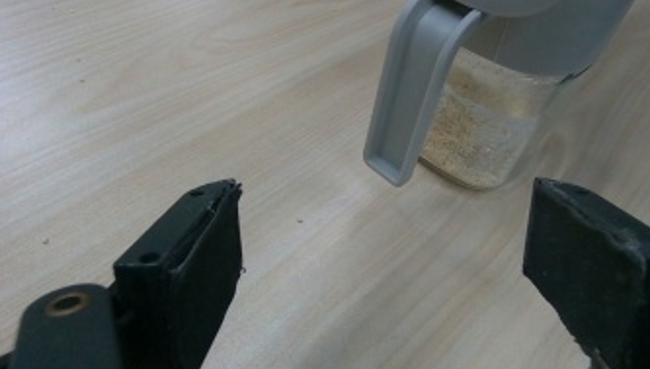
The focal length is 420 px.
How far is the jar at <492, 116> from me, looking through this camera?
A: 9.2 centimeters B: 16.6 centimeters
B
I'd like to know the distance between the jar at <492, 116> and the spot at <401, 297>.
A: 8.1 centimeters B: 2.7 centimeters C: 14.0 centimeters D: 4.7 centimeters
A
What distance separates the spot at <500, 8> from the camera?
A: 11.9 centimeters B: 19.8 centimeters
A
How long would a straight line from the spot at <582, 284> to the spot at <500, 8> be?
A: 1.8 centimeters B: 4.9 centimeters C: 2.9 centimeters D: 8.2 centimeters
D
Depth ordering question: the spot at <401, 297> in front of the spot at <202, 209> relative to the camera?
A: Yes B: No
B
